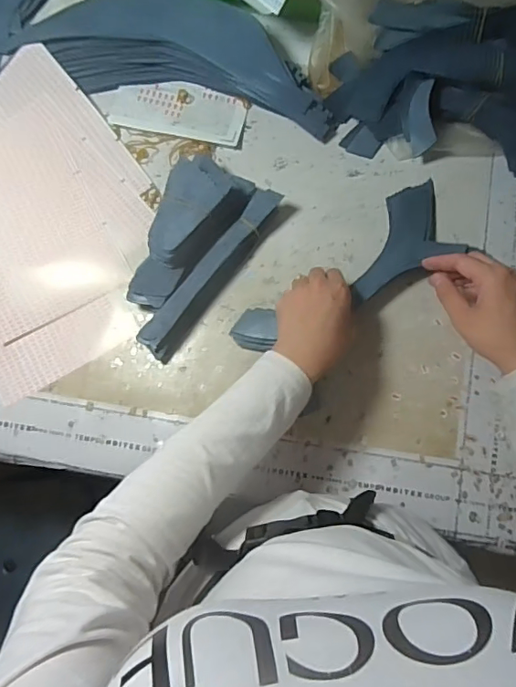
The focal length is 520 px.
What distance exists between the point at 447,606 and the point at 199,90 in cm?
56.9

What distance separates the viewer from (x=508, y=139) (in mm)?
540

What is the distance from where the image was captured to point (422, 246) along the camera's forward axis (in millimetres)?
525

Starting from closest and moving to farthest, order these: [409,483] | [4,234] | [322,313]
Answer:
[322,313], [409,483], [4,234]

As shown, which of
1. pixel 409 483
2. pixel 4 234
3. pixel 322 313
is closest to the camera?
pixel 322 313

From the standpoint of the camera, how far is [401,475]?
497mm

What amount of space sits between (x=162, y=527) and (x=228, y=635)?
15.2 cm

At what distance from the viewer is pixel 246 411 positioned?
0.40m

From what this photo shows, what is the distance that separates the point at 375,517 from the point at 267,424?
4.60 inches

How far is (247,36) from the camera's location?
1.770 ft

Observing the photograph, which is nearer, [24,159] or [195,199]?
[195,199]

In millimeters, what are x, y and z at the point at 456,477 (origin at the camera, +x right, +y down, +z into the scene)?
(194, 131, 491)

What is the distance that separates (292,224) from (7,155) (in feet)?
1.03

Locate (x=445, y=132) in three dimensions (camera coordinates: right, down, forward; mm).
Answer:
(208, -232, 558)

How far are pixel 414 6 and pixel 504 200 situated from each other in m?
0.21

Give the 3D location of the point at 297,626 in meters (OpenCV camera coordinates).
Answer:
(0.018, 0.124, 0.224)

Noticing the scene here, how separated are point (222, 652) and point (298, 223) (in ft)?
1.43

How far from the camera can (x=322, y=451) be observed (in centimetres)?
50.8

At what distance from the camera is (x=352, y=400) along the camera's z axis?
516mm

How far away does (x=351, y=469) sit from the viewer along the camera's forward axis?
50.2 cm

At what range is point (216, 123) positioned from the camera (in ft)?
1.90

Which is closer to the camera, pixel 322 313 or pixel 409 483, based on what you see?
pixel 322 313

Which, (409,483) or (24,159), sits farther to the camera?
(24,159)
